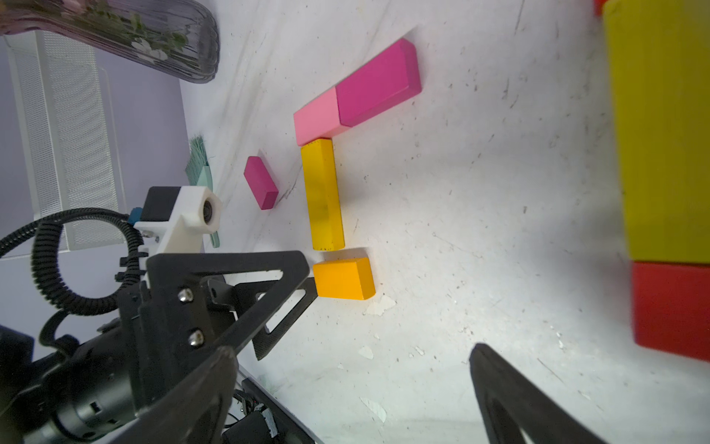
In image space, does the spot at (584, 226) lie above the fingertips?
yes
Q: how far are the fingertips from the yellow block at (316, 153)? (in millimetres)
160 millimetres
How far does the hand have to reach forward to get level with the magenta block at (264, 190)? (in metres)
0.209 metres
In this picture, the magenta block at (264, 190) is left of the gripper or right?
left
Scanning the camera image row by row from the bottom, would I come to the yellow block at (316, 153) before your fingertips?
no
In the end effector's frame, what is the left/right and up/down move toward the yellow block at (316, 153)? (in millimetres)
31 millimetres left, 38 millimetres up
